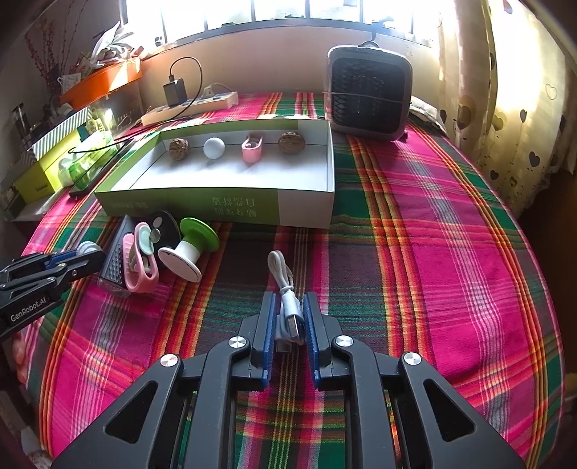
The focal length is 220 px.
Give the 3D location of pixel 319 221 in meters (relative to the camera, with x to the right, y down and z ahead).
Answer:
(0.022, -0.010, 0.162)

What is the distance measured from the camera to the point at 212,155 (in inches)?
9.58

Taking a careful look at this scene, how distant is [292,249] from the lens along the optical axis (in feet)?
0.520

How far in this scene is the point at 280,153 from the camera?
25.0cm

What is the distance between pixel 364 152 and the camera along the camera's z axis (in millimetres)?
252

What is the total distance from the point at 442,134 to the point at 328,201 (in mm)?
383

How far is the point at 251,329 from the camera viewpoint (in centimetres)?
8.4

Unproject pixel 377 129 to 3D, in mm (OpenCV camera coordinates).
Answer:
(119, -141, 258)

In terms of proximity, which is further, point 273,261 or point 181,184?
point 181,184

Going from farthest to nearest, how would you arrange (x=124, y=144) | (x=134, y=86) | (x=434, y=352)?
(x=134, y=86) → (x=124, y=144) → (x=434, y=352)

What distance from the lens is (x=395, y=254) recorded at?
0.151 meters

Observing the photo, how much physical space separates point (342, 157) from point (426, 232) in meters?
0.131

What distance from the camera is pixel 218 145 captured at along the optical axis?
0.785 feet

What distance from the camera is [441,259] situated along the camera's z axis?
14.5 centimetres

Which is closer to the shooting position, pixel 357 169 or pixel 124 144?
pixel 357 169

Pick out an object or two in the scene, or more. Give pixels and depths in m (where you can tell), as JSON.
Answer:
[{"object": "bundled white USB cable", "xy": [287, 300]}, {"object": "grey heater fan", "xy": [368, 91], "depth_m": 0.227}]

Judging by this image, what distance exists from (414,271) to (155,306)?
0.184 m

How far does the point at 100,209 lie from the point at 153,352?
8.38 inches
